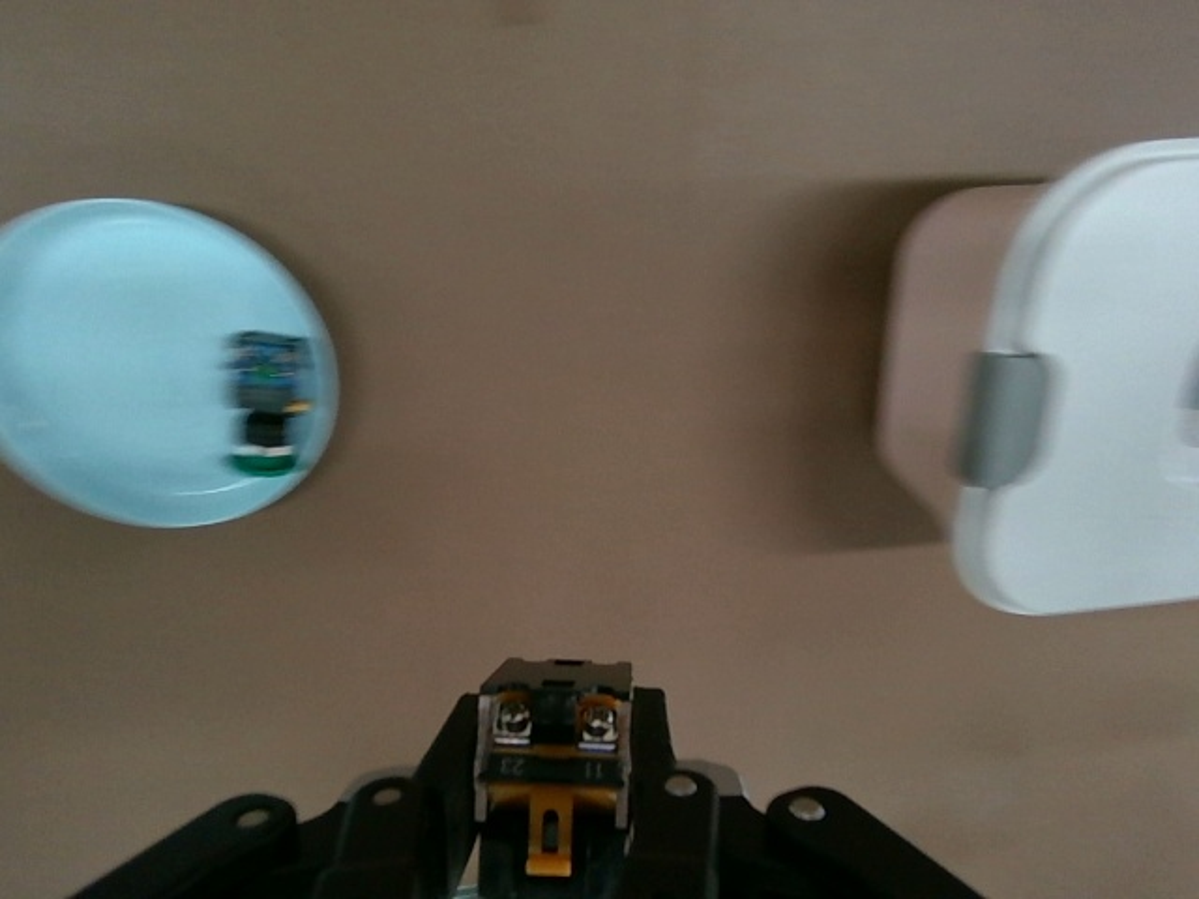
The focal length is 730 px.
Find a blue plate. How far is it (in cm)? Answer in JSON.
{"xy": [132, 298], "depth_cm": 38.6}
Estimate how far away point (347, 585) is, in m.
0.476
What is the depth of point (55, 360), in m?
0.390
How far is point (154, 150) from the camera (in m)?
0.366
